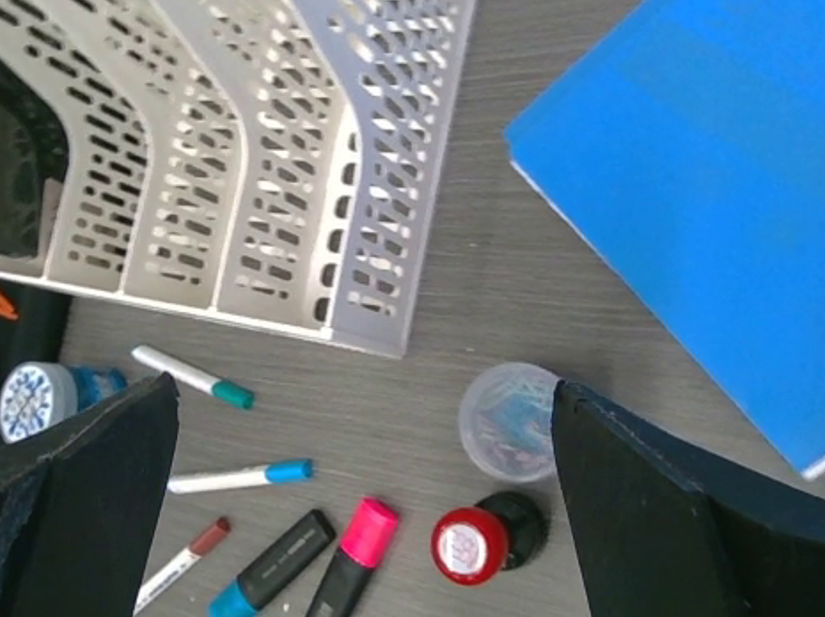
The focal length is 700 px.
Is the blue folder right of the gripper or left of it? -> Right
Project the fingertip-to-blue folder vector onto the approach axis: how long is it? No need to be exact. -> 21 cm
